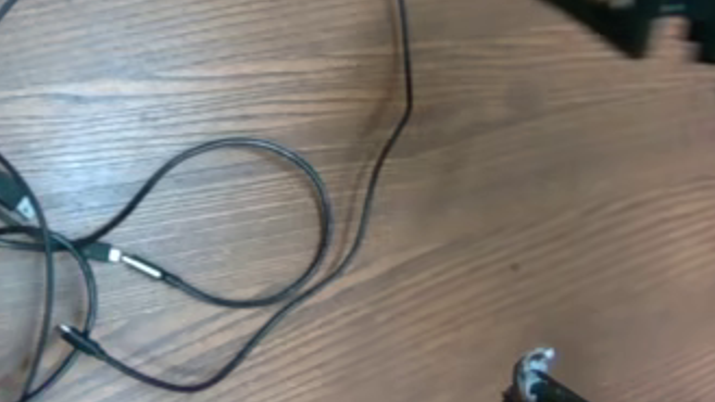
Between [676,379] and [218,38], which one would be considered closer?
[218,38]

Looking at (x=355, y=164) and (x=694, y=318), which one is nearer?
(x=355, y=164)

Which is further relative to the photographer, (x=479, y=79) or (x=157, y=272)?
(x=479, y=79)

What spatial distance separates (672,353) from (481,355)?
213mm

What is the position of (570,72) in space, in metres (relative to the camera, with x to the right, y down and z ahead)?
(0.190, -0.118, 0.668)

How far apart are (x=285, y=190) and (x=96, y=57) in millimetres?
166

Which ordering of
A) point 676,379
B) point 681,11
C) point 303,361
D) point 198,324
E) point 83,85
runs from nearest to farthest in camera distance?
point 681,11
point 83,85
point 198,324
point 303,361
point 676,379

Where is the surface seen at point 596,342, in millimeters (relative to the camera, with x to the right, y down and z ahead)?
(203, 121, 659)

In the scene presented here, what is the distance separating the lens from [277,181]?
20.54 inches

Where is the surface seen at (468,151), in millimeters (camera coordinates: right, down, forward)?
(90, -43, 607)

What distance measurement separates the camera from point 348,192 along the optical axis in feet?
1.806

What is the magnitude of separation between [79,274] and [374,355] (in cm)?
23.0

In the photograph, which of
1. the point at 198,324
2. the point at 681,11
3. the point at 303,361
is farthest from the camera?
the point at 303,361

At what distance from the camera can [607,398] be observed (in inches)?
25.97

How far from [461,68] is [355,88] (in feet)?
0.347

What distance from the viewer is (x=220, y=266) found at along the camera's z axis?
0.497 m

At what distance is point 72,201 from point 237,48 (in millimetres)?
164

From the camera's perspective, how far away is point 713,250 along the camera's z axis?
0.739 metres

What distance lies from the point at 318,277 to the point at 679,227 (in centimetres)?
38.0

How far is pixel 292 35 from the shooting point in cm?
53.5

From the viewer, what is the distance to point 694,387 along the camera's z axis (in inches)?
28.04

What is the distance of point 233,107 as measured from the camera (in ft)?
1.669

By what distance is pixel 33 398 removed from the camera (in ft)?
1.416
